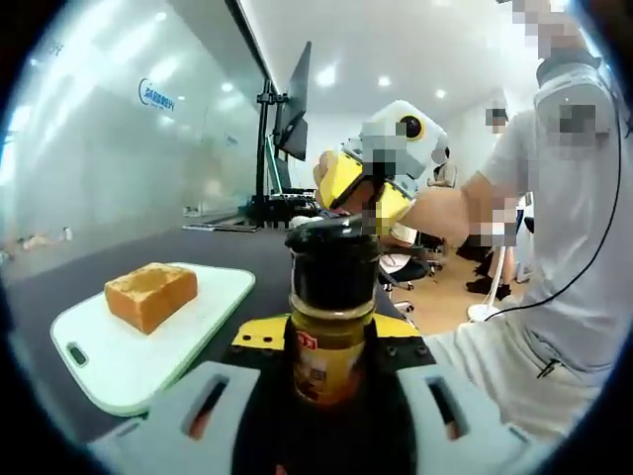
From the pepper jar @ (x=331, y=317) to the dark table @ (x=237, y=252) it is 0.410 m.
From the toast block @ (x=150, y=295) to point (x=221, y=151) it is 1.290 m.
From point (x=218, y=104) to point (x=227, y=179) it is 0.536 m.
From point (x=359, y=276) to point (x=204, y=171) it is 1.198 m.
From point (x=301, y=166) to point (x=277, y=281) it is 3.194 m.
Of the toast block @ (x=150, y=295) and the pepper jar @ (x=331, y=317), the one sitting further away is the toast block.
